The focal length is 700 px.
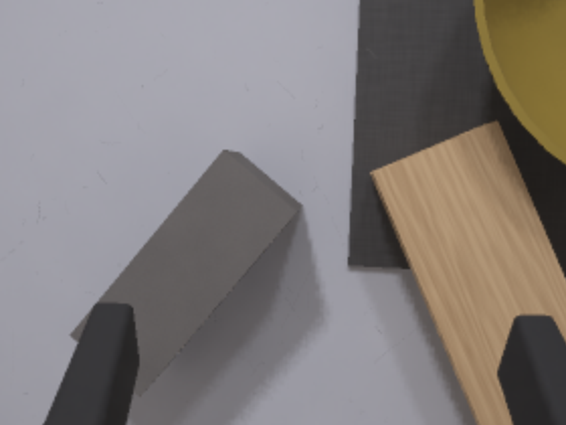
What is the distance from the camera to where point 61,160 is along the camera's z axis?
11.83 inches

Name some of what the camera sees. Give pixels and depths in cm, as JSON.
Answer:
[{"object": "block", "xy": [486, 274], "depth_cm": 25.9}]

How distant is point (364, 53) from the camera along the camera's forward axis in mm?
285

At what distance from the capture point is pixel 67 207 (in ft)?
0.99

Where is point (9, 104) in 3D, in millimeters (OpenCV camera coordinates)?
(-119, -47, 301)

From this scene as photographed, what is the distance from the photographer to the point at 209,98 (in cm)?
29.4

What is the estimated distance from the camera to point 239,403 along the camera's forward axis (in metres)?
0.30

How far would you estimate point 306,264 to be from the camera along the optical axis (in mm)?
295

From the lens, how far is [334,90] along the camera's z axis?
0.29 meters

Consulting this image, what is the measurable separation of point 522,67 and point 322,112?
3.15 inches

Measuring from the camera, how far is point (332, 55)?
0.947ft

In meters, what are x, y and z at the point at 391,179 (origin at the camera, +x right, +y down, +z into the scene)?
(0.040, -0.013, 0.259)
